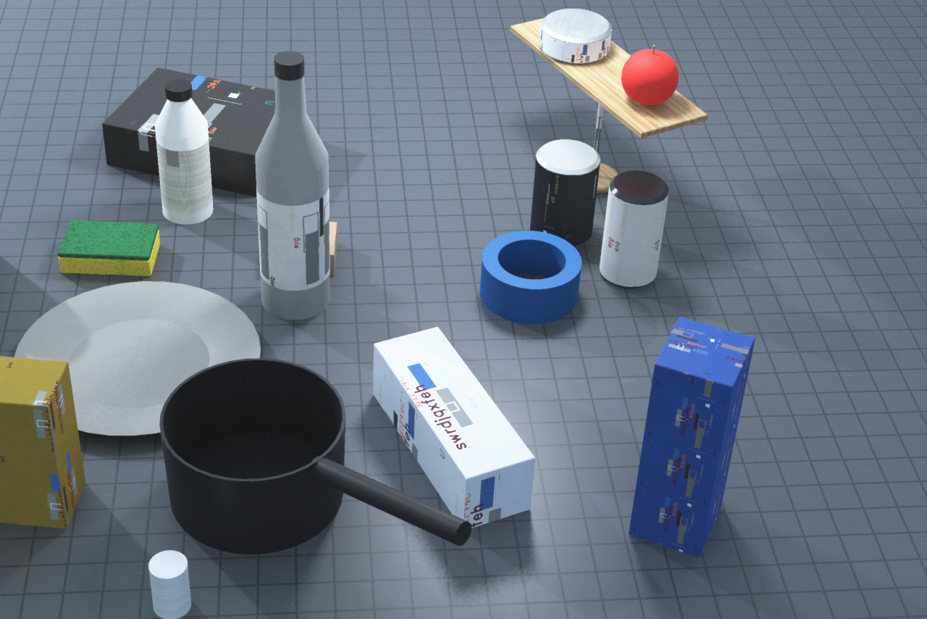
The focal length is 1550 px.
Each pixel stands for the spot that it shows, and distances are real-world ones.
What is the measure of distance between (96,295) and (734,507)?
0.721m

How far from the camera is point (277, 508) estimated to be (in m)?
1.391

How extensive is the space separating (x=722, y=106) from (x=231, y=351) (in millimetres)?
825

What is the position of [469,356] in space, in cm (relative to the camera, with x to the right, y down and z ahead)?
(0.7, 5.1, 166.2)

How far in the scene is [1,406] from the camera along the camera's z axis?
1.350 m

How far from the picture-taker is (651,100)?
176.1 cm

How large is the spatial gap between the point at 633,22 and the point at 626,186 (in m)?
0.649

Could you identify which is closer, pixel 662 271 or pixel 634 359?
pixel 634 359

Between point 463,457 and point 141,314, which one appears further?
point 141,314

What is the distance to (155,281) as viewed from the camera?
1718mm

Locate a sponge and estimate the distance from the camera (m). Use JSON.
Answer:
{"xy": [108, 248], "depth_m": 1.741}

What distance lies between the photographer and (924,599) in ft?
4.644

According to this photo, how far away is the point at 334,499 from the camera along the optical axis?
4.754 feet

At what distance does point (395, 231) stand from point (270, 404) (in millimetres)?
381

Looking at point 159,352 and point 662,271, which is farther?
point 662,271

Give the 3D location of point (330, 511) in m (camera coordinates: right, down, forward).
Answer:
(-0.124, 0.188, 1.450)

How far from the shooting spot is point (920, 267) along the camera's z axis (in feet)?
6.006

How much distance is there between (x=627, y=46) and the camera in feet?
7.334
